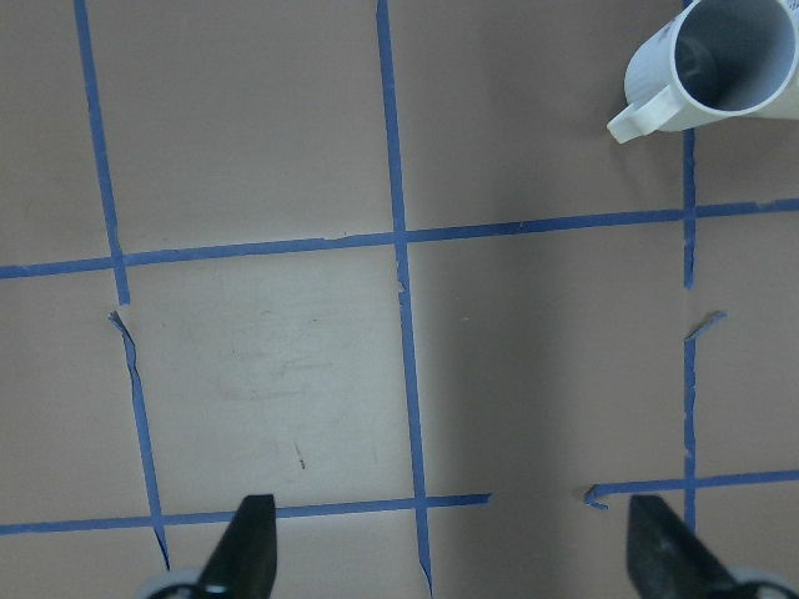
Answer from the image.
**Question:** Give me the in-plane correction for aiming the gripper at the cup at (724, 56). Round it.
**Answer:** right 23 centimeters; up 21 centimeters

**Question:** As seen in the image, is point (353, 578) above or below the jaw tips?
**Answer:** below

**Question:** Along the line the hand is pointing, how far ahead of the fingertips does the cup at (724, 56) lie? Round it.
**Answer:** 31 centimeters

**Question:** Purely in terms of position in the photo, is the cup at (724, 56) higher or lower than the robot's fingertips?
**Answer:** higher

